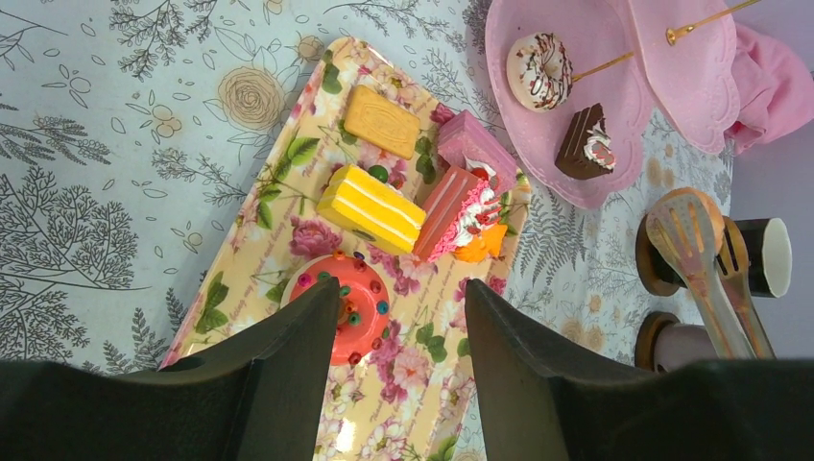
If you compare how far the black mug and the red round cake near (x=363, y=314) are from the gripper's fingertips, which one is closer? Return JSON.
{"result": "red round cake"}
From the camera's view, to reach the red round cake near (x=363, y=314), which way must the chocolate cake near (x=586, y=160) travel horizontally? Return JSON.
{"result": "left"}
In this photo, with respect to the chocolate cake near (x=586, y=160), does the floral tray near (x=396, y=399) appear left or right? Return JSON.
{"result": "left"}
do the fingertips undershoot the floral tray near (x=396, y=399) when the gripper goes 3.3cm forward? Return JSON.
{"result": false}
Judging by the image, which way, down or up, should the floral tray near (x=396, y=399) go to reach the red round cake near (x=363, y=314)? Return JSON.
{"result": "up"}
